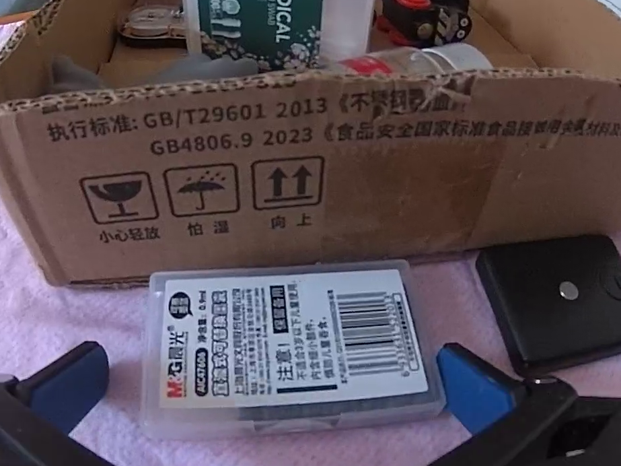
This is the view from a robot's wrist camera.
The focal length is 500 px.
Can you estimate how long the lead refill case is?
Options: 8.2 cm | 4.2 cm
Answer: 8.2 cm
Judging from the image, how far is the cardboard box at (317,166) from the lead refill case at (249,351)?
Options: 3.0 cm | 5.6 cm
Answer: 5.6 cm
